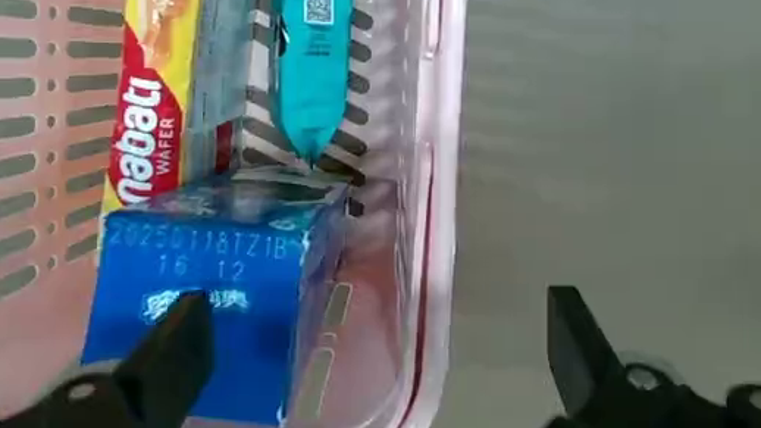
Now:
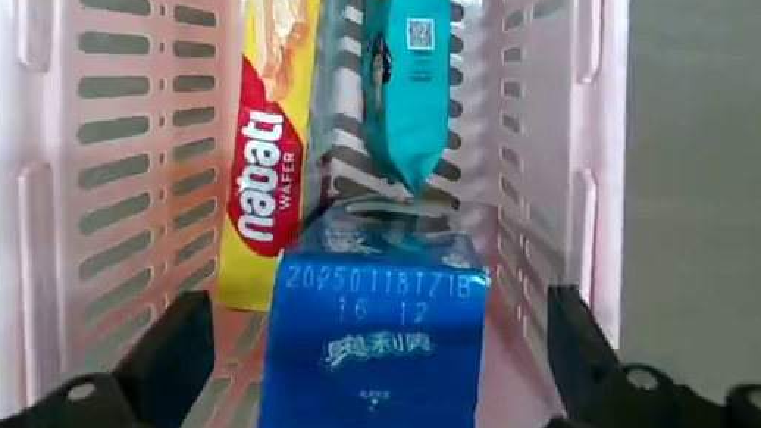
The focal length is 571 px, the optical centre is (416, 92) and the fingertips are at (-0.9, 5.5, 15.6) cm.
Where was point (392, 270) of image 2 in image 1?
[213, 230]
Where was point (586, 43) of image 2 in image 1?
[429, 17]
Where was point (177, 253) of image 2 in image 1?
[68, 216]
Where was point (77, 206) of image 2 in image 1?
out of view
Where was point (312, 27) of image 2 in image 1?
out of view
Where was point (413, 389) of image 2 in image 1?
[228, 342]
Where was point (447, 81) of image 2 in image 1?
[347, 57]
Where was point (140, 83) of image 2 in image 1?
[23, 45]
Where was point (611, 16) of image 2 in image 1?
out of view
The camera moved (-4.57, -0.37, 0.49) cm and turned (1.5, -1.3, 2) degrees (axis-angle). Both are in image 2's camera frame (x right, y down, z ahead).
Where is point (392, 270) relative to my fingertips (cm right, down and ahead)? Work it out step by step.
Same point in image 1: (213, 230)
Lens distortion: small
Without the rotation = (213, 230) rotated by (-1.5, 1.3, -2) degrees = (231, 252)
Shift in x = 231 - 392 = -161 px
Pixels from centre = 231 - 416 = -185 px
Depth = (focal length * move right - pixels from centre * move ahead) / shift = (571 * (-4.57) - (-185) * 0.49) / (-161) = (-2609.47 - (-90.65)) / (-161) = -2518.82 / (-161) = 15.6 cm
Right of the camera = (x - centre x) * depth / focal length = (392 - 416) * 15.6 / 571 = -0.7 cm
Down from the camera = (y - centre y) * depth / focal length = (270 - 92) * 15.6 / 571 = 4.9 cm
Offset = (right, down, depth) - fingertips = (-0.7, 4.9, 15.6) - (-0.9, 5.5, 15.6) = (0.2, -0.6, 0.0) cm
Between the fingers? yes
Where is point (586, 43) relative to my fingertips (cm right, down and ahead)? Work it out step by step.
Same point in image 1: (429, 17)
Lens distortion: small
Without the rotation = (429, 17) rotated by (-1.5, 1.3, -2) degrees = (440, 31)
Shift in x = 440 - 586 = -146 px
Pixels from centre = 440 - 416 = 24 px
Depth = (focal length * move right - pixels from centre * move ahead) / shift = (571 * (-4.57) - 24 * 0.49) / (-146) = (-2609.47 - 11.76) / (-146) = -2621.23 / (-146) = 18.0 cm
Right of the camera = (x - centre x) * depth / focal length = (586 - 416) * 18.0 / 571 = 5.4 cm
Down from the camera = (y - centre y) * depth / focal length = (43 - 92) * 18.0 / 571 = -1.5 cm
Offset = (right, down, depth) - fingertips = (5.4, -1.5, 18.0) - (-0.9, 5.5, 15.6) = (6.3, -7.0, 2.4) cm
Between the fingers? no
